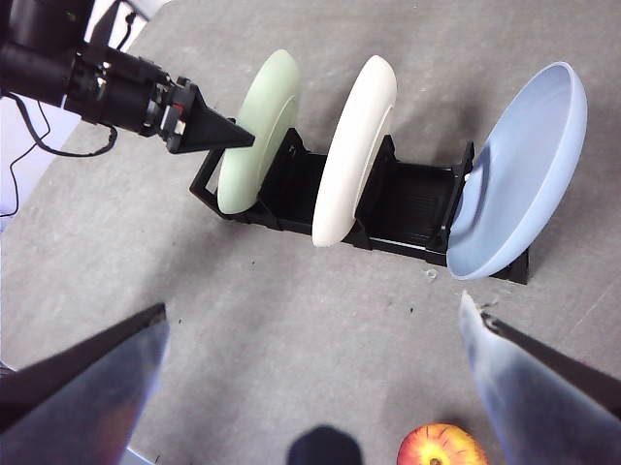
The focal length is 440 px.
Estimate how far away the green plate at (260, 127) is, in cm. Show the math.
Actual span ≈ 18.5 cm
Edges: (220, 212), (293, 60)
Span in the image = sqrt((293 - 220)^2 + (212 - 60)^2) = 169 px
Depth = focal length * actual span / span in the image = 440 * 18.5 / 169 = 48.2 cm
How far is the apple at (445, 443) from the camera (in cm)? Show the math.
Actual span ≈ 6.0 cm
Edges: (401, 443), (478, 443)
Span in the image = 478 - 401 = 77 px
Depth = focal length * actual span / span in the image = 440 * 6.0 / 77 = 34.3 cm
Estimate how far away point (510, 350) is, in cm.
10.6
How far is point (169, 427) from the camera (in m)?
0.506
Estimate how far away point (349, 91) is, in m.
0.648
